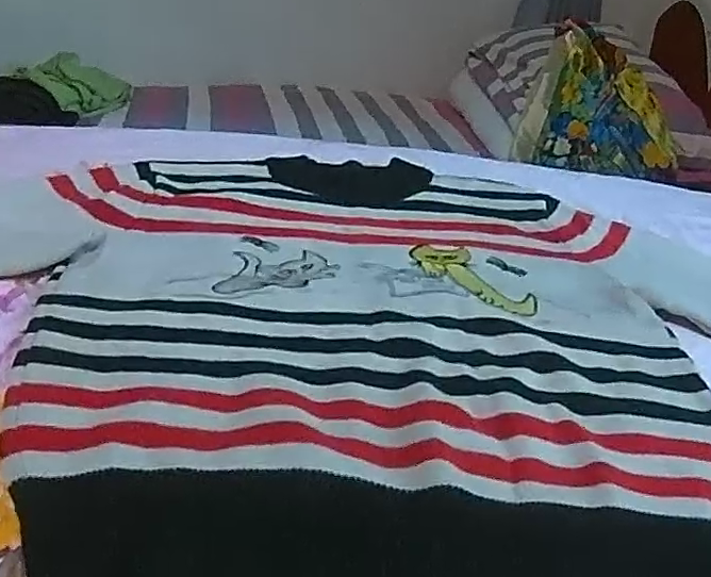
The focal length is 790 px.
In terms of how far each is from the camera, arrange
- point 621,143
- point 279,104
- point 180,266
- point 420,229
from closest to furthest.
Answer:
point 180,266 < point 420,229 < point 621,143 < point 279,104

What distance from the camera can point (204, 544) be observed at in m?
0.30

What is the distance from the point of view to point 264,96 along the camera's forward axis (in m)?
2.16

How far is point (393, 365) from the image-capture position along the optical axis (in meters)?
0.44

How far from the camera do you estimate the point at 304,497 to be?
334mm

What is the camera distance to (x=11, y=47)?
2.08m

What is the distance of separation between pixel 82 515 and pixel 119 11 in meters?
2.11

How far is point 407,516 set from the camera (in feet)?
1.10

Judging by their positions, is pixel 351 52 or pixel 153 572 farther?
pixel 351 52

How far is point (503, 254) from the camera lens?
607mm

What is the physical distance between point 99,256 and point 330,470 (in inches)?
9.92

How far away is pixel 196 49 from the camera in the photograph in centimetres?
222.6

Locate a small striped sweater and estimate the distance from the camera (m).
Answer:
(367, 419), 0.393 m

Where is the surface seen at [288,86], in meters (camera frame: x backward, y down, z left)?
(-2.280, -0.597, 0.187)

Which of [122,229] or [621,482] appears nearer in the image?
[621,482]

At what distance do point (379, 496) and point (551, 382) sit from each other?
6.05 inches

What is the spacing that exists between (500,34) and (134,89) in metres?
1.11

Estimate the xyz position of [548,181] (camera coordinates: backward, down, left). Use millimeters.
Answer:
(-816, -116, -203)
